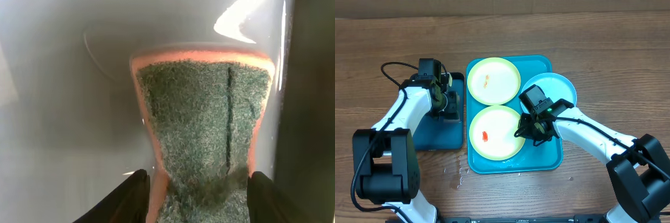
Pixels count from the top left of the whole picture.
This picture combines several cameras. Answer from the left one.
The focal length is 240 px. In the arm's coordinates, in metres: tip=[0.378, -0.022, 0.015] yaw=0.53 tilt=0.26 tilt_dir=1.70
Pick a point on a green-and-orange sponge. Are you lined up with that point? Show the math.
Green-and-orange sponge: at (203, 120)
Spot straight below the gripper: (197, 183)
Gap right in the image ≈ 0.002 m
Gap up in the image ≈ 0.029 m
Image right, in the arm's axes = (cos(yaw), sin(yaw)) = (cos(0.53), sin(0.53)) = (0.863, 0.506)
Image up, in the arm's axes = (-sin(yaw), cos(yaw)) = (-0.506, 0.863)
Move = gap right × image right + gap up × image up = 0.002 × (0.863, 0.506) + 0.029 × (-0.506, 0.863) = (-0.013, 0.026) m
Target = tip + move = (0.378, -0.022) + (-0.013, 0.026) = (0.365, 0.004) m
Distance to move = √((-0.013)² + 0.026²) = 0.029 m
Lined up (within 0.02 m)? 0.029 ≥ 0.02, so no
